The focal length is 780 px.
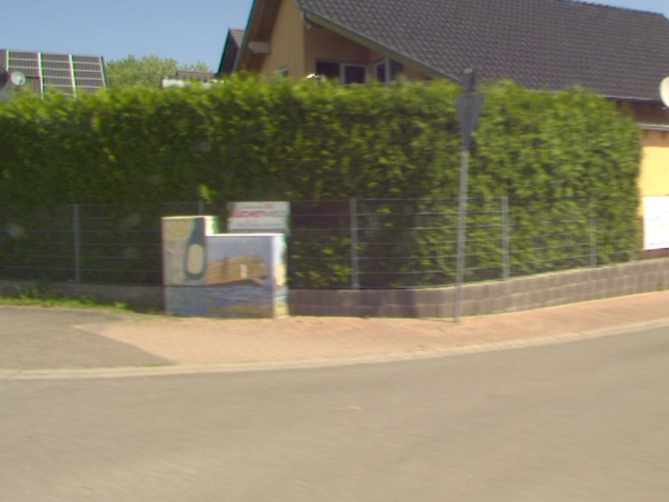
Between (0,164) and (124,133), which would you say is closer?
(124,133)

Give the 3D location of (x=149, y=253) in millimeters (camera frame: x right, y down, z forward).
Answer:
(-2810, 15, 13082)

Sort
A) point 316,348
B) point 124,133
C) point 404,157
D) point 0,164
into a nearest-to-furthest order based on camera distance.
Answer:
point 316,348 → point 404,157 → point 124,133 → point 0,164

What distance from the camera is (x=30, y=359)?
9.17 metres

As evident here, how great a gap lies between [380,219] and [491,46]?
1115 cm

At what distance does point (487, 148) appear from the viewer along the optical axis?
11434 millimetres

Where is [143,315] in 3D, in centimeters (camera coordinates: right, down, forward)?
(-270, 89, 1225)

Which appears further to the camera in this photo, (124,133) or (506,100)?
(124,133)

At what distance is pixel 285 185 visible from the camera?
1174cm

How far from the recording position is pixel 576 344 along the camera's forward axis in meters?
9.26

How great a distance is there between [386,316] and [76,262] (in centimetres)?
570

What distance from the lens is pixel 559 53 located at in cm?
2158

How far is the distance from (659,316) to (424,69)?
9.45 m

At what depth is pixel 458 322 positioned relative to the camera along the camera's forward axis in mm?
10676

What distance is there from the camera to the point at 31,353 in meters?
9.36

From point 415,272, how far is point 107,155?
5.39 m

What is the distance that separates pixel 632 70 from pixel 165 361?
18.1 metres

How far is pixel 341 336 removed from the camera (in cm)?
1008

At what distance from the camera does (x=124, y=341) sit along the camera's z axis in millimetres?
9896

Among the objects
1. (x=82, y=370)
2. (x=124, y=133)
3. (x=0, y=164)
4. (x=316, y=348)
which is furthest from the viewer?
(x=0, y=164)

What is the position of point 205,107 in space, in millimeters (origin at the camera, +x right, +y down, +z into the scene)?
(-1869, -2062, 12190)

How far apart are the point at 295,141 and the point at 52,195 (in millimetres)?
4769
